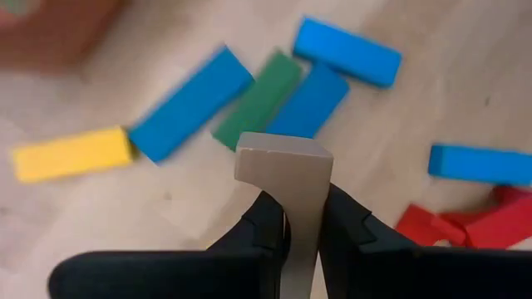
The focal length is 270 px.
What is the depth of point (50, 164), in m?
0.181
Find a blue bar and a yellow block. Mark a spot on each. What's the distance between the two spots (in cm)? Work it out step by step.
Blue bar: at (222, 78), depth ≈ 18.4 cm
Yellow block: at (95, 150), depth ≈ 18.2 cm
Offset in the image plane ≈ 10.0 cm
Depth offset = 18.4 - 18.2 = 0.2 cm
Total distance = sqrt(offset in the image plane^2 + depth offset^2) = sqrt(10.0^2 + 0.2^2) = 10.0 cm
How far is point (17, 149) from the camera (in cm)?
17.8
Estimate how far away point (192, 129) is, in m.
0.186
